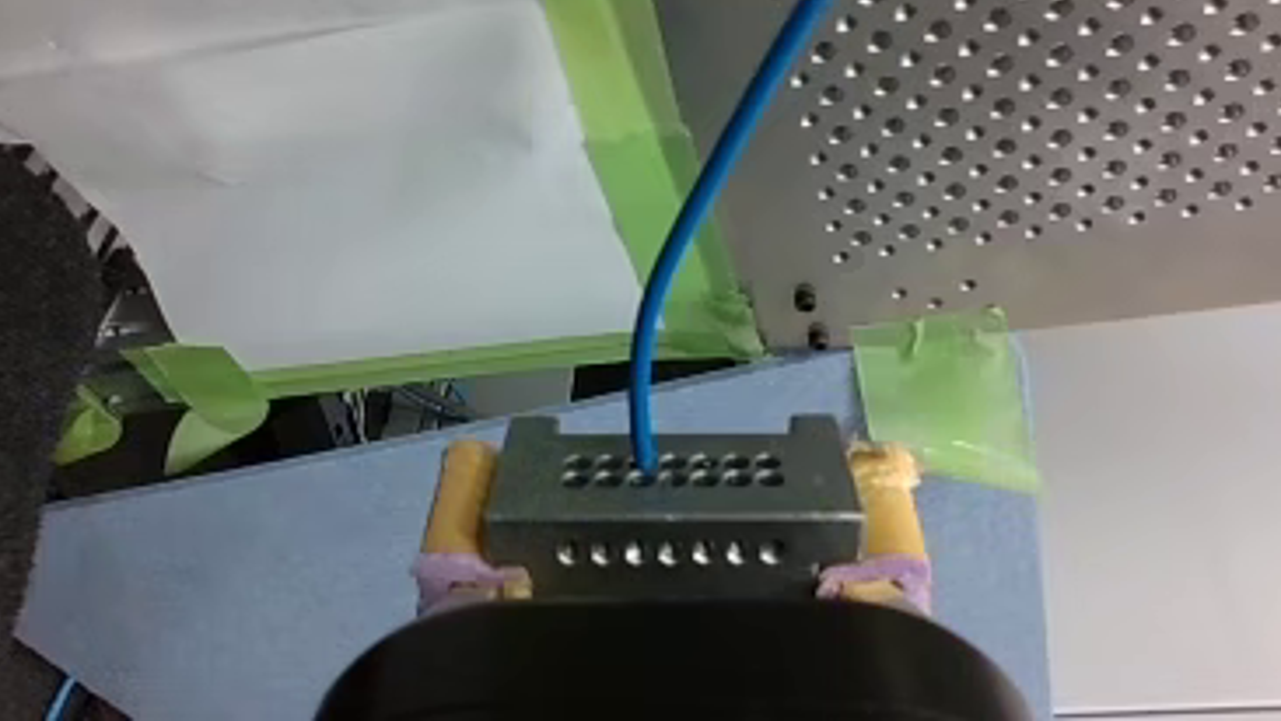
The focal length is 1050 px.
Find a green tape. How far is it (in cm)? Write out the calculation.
Location: (932, 362)
Edges: (869, 423), (1021, 396)
Size in the image = sqrt((1021 - 869)^2 + (423 - 396)^2) = 154 px
True size: about 7.4 cm
Depth = focal length * true size / size in the image = 1050 * 7.4 / 154 = 50.5 cm
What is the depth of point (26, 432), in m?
0.45
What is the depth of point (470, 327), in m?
0.52
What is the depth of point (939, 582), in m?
0.62
